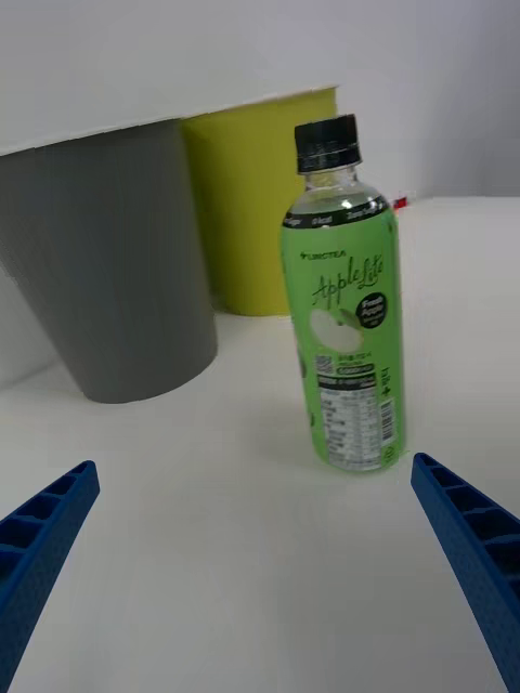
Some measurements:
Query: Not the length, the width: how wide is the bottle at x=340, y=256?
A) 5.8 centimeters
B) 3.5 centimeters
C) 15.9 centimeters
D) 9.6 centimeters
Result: A
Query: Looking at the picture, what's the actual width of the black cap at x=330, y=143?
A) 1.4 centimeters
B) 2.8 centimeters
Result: B
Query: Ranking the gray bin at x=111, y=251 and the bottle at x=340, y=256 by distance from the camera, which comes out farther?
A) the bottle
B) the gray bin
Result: B
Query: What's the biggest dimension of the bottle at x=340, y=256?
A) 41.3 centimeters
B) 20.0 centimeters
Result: B
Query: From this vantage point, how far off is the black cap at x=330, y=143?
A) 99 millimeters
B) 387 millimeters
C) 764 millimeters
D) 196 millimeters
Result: D
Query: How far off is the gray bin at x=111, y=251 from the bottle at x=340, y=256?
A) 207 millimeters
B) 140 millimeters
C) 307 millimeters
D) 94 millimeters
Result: A
